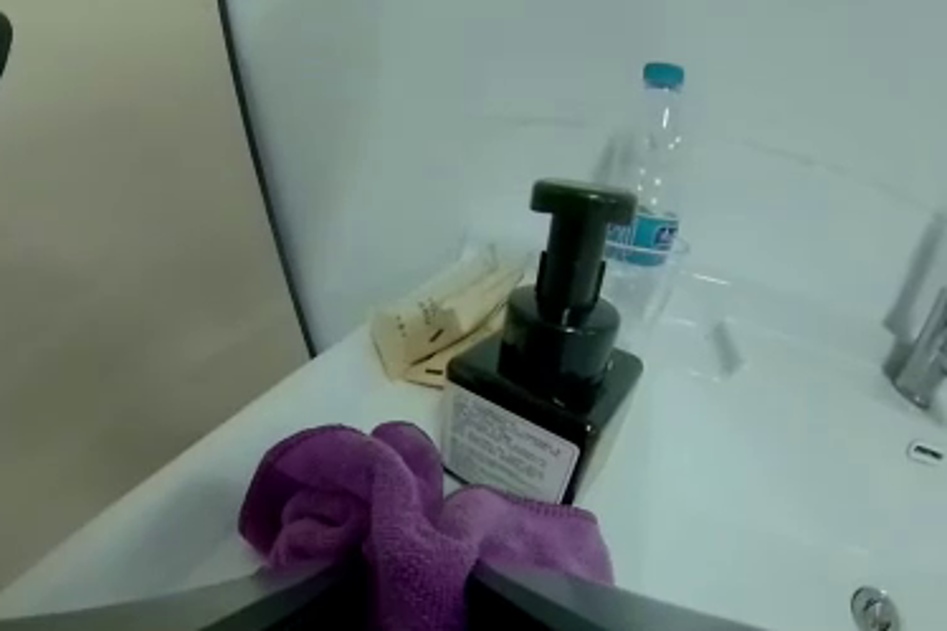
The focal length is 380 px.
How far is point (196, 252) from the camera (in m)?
0.470
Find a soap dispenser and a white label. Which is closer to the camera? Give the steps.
Soap dispenser: pixel (538, 399), depth ≈ 14.2 cm
White label: pixel (492, 447), depth ≈ 16.2 cm
Comparison: 14.2 < 16.2
Closer to the camera: soap dispenser
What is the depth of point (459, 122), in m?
0.375
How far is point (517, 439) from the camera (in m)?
0.152
